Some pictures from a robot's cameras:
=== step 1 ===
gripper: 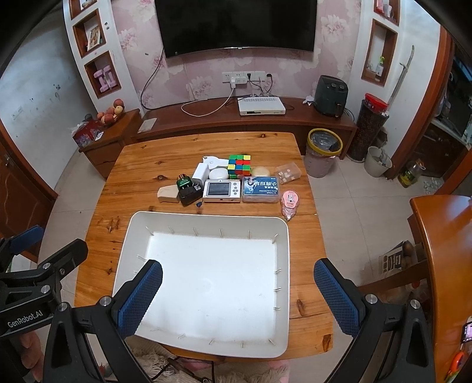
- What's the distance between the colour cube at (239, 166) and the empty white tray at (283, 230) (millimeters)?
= 193
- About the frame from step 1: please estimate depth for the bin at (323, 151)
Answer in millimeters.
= 1032
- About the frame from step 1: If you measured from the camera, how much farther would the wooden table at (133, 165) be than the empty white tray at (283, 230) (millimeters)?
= 209
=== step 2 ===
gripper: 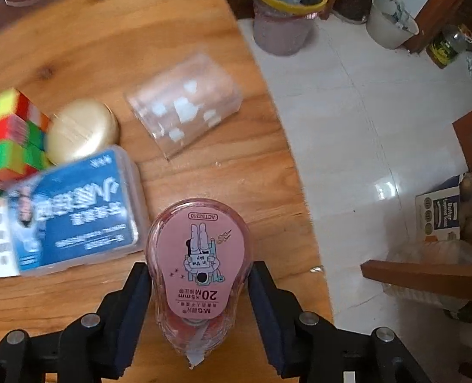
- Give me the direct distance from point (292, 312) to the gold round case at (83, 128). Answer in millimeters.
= 157
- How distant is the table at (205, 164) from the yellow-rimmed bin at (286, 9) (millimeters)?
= 785
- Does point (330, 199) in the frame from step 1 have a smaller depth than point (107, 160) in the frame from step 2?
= Nope
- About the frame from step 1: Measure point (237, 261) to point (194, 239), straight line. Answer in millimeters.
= 109
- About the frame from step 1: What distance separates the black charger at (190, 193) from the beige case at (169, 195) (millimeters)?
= 61
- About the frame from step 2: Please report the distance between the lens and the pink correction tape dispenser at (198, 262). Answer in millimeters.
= 104
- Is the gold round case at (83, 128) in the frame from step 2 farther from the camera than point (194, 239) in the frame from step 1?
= Nope
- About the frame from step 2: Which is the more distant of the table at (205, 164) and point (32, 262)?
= table at (205, 164)
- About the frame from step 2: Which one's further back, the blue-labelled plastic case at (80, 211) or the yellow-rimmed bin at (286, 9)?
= yellow-rimmed bin
